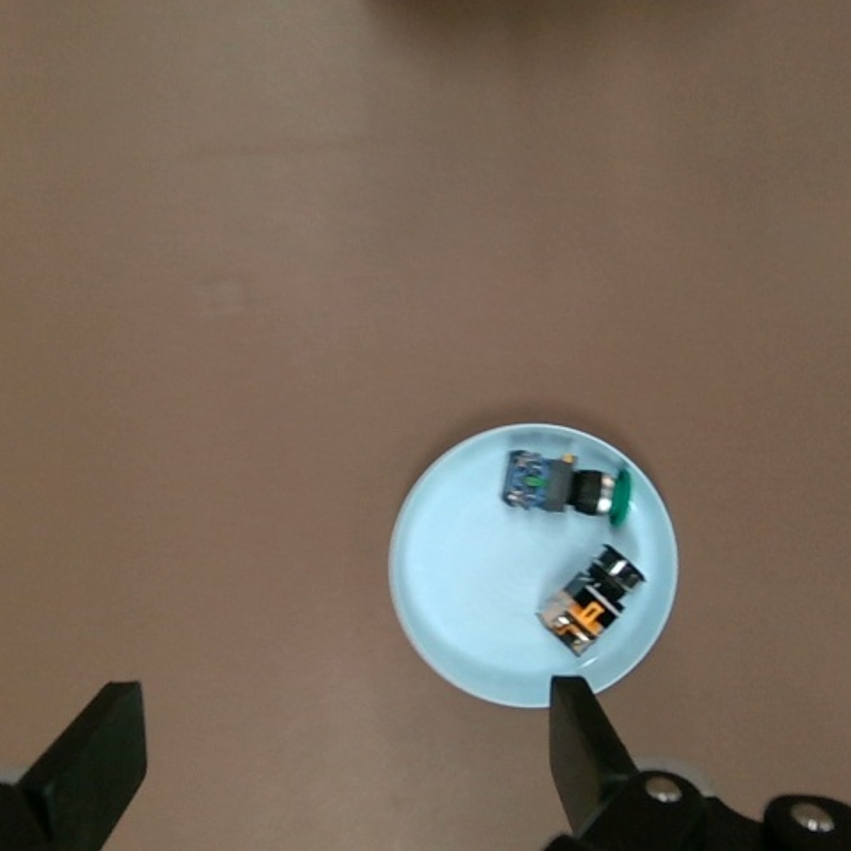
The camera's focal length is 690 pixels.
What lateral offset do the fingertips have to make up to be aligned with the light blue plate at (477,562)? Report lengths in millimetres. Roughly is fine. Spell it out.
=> Sixty-five millimetres right.
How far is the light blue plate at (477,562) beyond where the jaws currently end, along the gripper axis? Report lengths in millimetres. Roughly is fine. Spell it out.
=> Two hundred eighty-seven millimetres.
